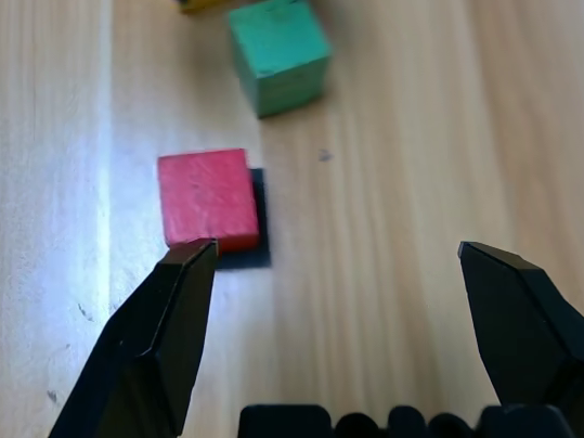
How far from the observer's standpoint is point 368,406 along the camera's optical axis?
0.203 m

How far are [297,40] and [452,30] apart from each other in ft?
0.377

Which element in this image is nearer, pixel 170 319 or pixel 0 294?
pixel 170 319

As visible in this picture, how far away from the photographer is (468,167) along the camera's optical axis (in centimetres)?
24.5

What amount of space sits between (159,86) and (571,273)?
254mm

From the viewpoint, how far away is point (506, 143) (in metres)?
0.251

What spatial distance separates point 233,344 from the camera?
20.9 cm

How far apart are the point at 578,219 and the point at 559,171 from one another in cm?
3.0

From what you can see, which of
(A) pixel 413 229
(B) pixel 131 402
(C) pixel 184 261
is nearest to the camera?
(B) pixel 131 402

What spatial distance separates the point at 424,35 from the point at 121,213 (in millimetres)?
212

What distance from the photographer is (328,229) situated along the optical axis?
230 millimetres

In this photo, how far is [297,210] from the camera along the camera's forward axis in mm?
232

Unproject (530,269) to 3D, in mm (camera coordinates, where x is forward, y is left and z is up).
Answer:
(98, -56, -12)

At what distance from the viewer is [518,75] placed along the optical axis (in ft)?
0.871

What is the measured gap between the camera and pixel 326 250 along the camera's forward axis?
0.741ft

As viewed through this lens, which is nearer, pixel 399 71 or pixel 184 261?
pixel 184 261

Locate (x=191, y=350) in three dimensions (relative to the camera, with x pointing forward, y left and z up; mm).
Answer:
(100, 24, -31)

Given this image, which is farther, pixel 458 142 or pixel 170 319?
pixel 458 142

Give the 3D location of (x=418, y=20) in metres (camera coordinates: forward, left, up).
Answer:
(0.274, -0.081, 0.127)

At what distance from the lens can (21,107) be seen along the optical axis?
0.236 m

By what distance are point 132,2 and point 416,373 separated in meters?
0.266

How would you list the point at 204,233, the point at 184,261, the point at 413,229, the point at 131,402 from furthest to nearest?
1. the point at 413,229
2. the point at 204,233
3. the point at 184,261
4. the point at 131,402

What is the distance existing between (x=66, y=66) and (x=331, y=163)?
0.523 feet
